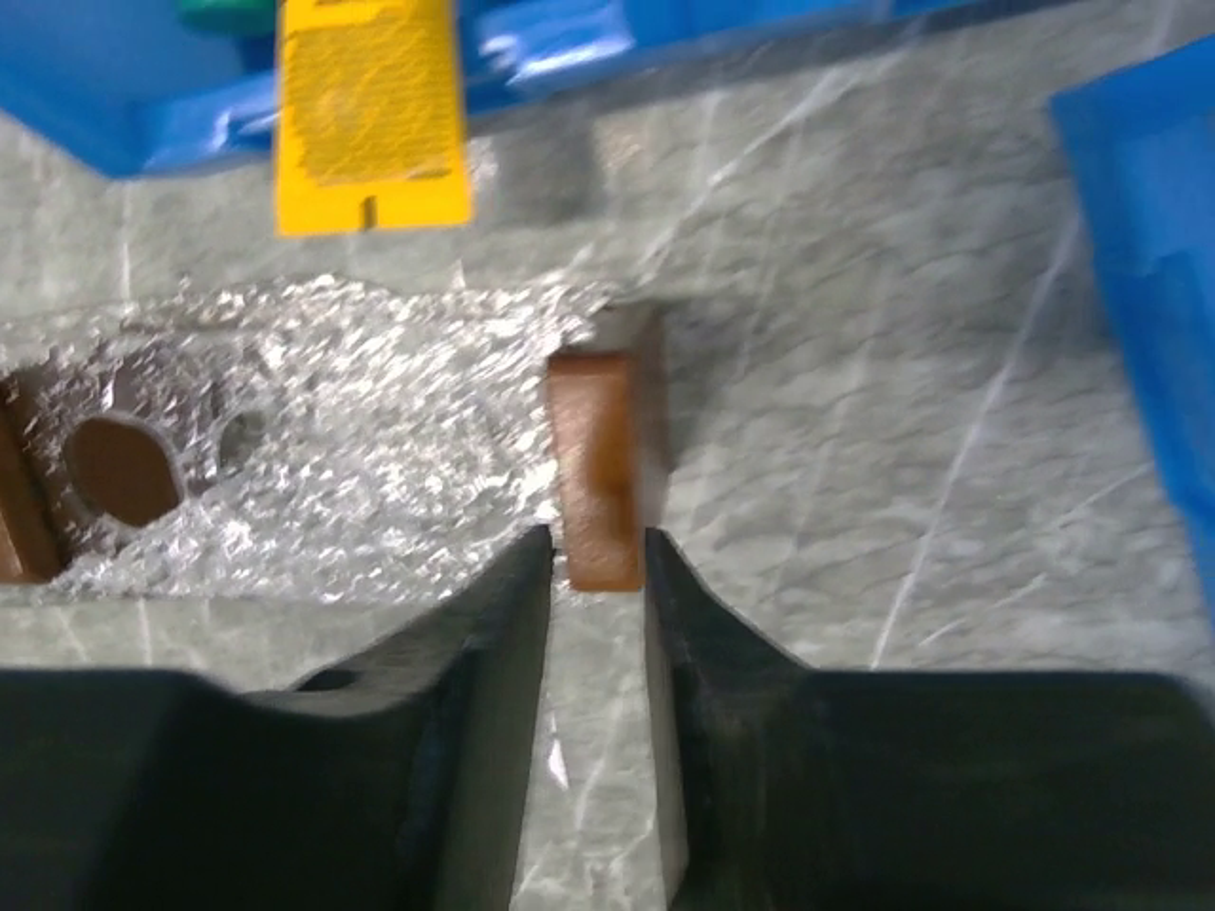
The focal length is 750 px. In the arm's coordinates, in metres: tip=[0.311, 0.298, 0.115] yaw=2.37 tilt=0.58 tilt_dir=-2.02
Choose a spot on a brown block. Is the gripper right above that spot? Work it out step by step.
Brown block: pixel (604, 384)
Going straight down, the gripper lands at: (621, 496)
Error right in the picture ≈ -0.004 m
Error up in the picture ≈ 0.026 m
Picture right, in the arm's axes = (cos(yaw), sin(yaw)) = (cos(2.37), sin(2.37)) = (-0.717, 0.697)
Picture up, in the arm's axes = (-sin(yaw), cos(yaw)) = (-0.697, -0.717)
Move = error right × picture right + error up × picture up = -0.004 × (-0.717, 0.697) + 0.026 × (-0.697, -0.717) = (-0.015, -0.021) m
Goal = tip + move = (0.311, 0.298) + (-0.015, -0.021) = (0.296, 0.277) m
Length of the move = √((-0.015)² + (-0.021)²) = 0.026 m
Lined up (within 0.02 m)? 0.026 ≥ 0.02, so no
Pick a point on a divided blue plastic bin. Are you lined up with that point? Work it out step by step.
Divided blue plastic bin: pixel (137, 93)
Going straight down, the gripper lands at: (621, 496)
Error right in the picture ≈ -0.128 m
Error up in the picture ≈ 0.090 m
Picture right, in the arm's axes = (cos(yaw), sin(yaw)) = (cos(2.37), sin(2.37)) = (-0.717, 0.697)
Picture up, in the arm's axes = (-sin(yaw), cos(yaw)) = (-0.697, -0.717)
Move = error right × picture right + error up × picture up = -0.128 × (-0.717, 0.697) + 0.090 × (-0.697, -0.717) = (0.029, -0.154) m
Goal = tip + move = (0.311, 0.298) + (0.029, -0.154) = (0.340, 0.144) m
Length of the move = √(0.029² + (-0.154)²) = 0.157 m
Lined up (within 0.02 m)? 0.157 ≥ 0.02, so no
